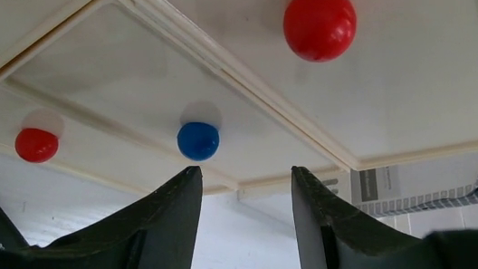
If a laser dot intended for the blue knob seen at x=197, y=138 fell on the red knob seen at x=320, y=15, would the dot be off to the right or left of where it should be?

Right.

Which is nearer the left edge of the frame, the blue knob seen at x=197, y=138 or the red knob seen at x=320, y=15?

The blue knob.

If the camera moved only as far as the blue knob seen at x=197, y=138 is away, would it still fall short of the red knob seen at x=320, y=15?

No.

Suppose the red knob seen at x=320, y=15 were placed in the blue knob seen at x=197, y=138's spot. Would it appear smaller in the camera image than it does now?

Yes.

